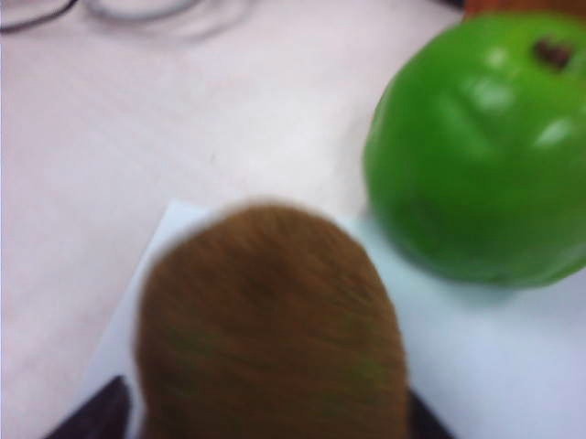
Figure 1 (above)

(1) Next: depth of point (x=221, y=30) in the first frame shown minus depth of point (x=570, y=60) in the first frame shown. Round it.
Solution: 13 centimetres.
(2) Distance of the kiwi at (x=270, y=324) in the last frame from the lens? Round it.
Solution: 9 centimetres.
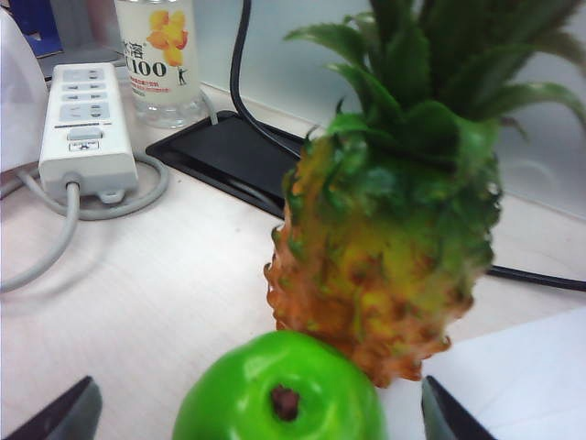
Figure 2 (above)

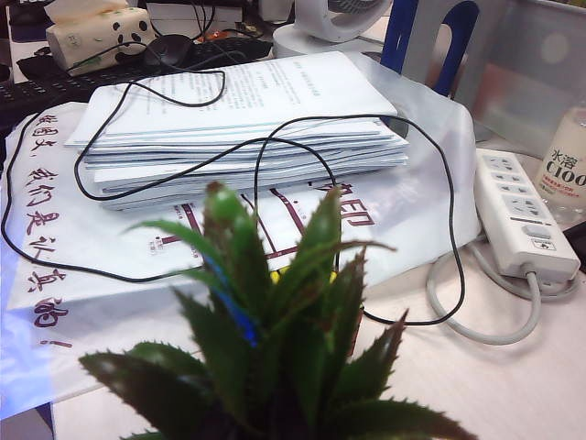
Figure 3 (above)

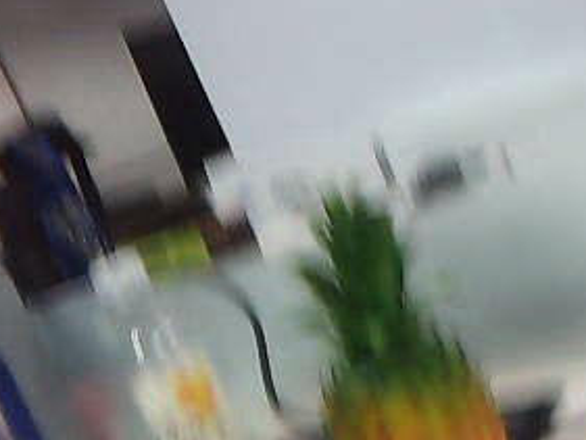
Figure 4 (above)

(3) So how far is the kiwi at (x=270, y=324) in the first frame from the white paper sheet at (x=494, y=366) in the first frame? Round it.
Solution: 7 centimetres.
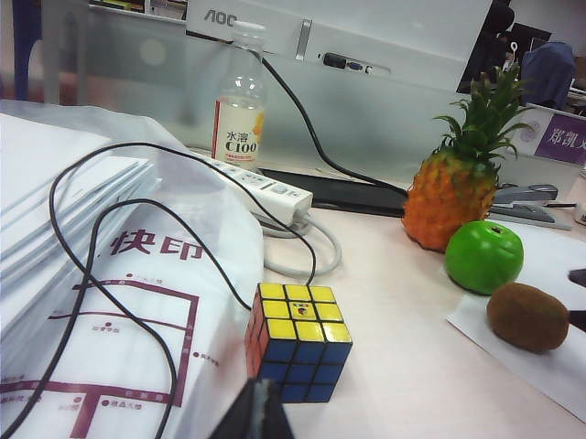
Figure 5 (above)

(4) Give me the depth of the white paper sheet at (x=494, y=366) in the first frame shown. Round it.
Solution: 12 centimetres.
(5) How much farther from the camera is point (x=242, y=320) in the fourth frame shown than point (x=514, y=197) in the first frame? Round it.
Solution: 75 centimetres.
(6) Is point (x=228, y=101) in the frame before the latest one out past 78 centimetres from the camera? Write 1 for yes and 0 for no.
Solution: 1
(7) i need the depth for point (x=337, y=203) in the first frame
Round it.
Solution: 15 centimetres.
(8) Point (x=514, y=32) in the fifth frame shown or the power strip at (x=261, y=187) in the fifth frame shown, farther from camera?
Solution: Point (x=514, y=32) in the fifth frame shown.
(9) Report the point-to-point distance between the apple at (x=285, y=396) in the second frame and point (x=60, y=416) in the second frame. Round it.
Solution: 7 centimetres.
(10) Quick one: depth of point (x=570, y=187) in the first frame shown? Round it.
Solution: 9 centimetres.
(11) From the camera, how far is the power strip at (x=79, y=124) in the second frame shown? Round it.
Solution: 30 centimetres.
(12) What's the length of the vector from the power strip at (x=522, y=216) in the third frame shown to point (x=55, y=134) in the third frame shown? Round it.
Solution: 50 centimetres.
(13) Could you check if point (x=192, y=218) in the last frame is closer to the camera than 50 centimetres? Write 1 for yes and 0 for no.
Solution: 1
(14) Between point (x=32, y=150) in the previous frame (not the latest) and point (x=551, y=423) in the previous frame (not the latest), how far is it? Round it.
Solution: 67 centimetres.
